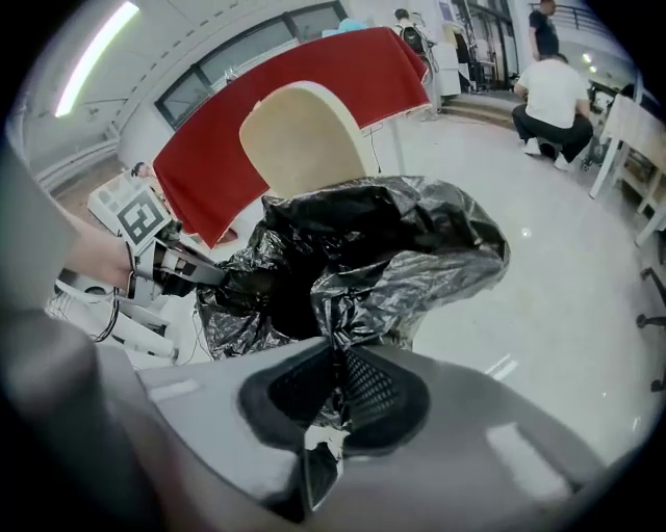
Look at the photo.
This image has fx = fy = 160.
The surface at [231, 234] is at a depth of 619 millimetres.
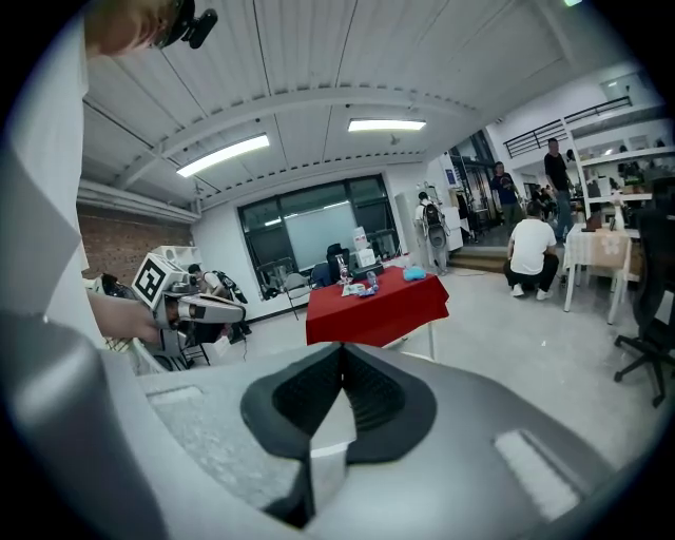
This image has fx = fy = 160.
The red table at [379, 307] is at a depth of 848 millimetres.
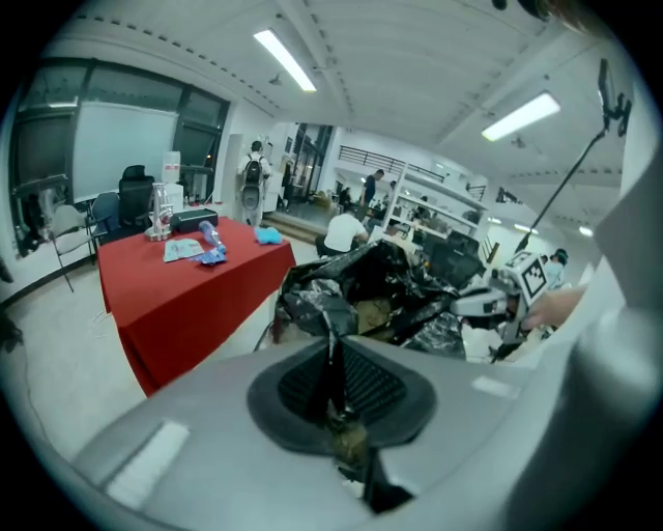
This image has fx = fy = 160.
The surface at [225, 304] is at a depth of 501 millimetres.
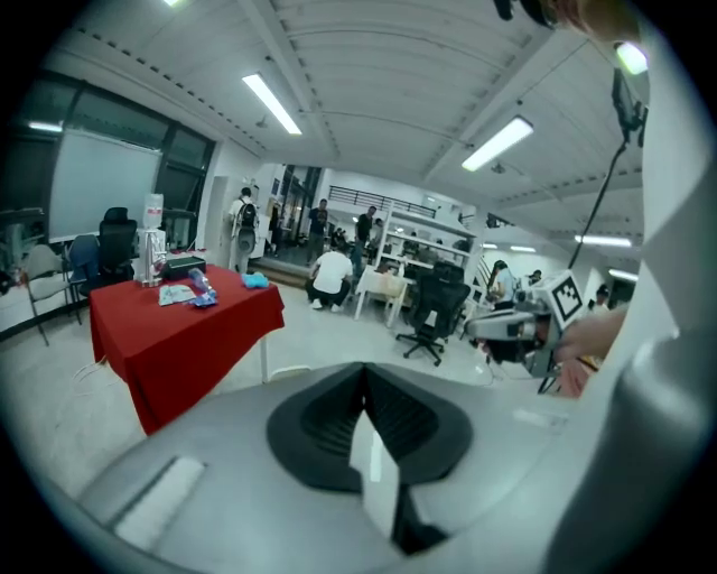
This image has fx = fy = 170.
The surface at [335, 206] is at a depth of 4751 millimetres.
